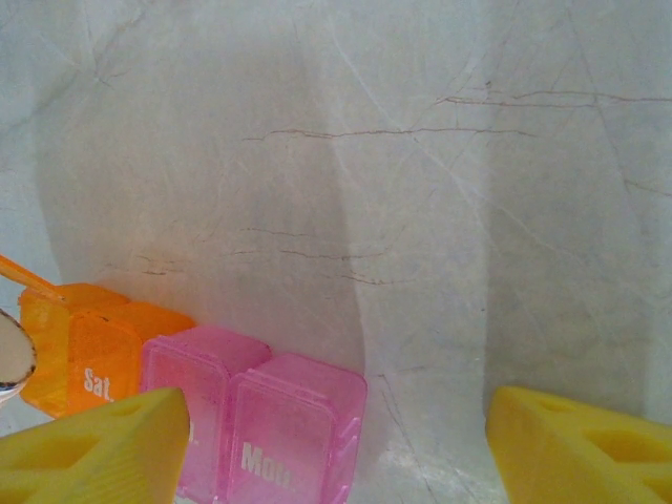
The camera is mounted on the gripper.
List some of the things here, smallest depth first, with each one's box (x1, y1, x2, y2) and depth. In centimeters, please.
- pink pill box: [226, 354, 368, 504], 8.9 cm
- pink pill box: [141, 327, 271, 504], 9.9 cm
- orange pill box: [66, 302, 195, 414], 11.3 cm
- orange pill box: [19, 284, 129, 418], 12.3 cm

